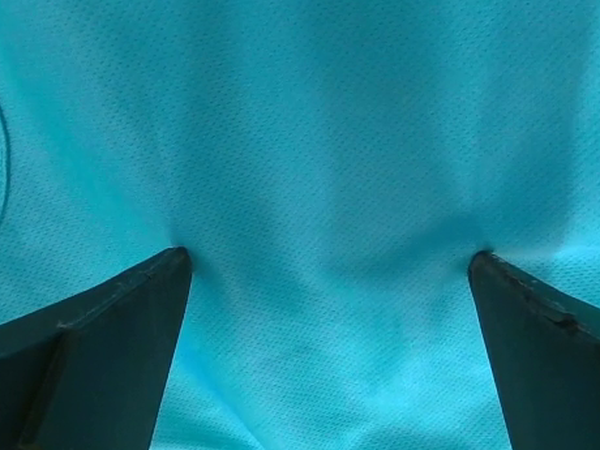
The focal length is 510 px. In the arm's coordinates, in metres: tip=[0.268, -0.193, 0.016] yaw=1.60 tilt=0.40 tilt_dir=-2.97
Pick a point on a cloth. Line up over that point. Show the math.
Cloth: pixel (330, 88)
Spot straight below the gripper: (330, 263)
Offset right in the picture ≈ 0.000 m
Offset up in the picture ≈ 0.052 m
Picture right, in the arm's axes = (cos(yaw), sin(yaw)) = (cos(1.60), sin(1.60)) = (-0.029, 1.000)
Picture up, in the arm's axes = (-sin(yaw), cos(yaw)) = (-1.000, -0.029)
Move = offset right × picture right + offset up × picture up = 0.000 × (-0.029, 1.000) + 0.052 × (-1.000, -0.029) = (-0.052, -0.002) m
New position = tip + move = (0.268, -0.193) + (-0.052, -0.002) = (0.216, -0.195) m
Distance to move = √((-0.052)² + (-0.002)²) = 0.052 m
Lined up before moving (within 0.02 m)? 0.052 ≥ 0.02, so no
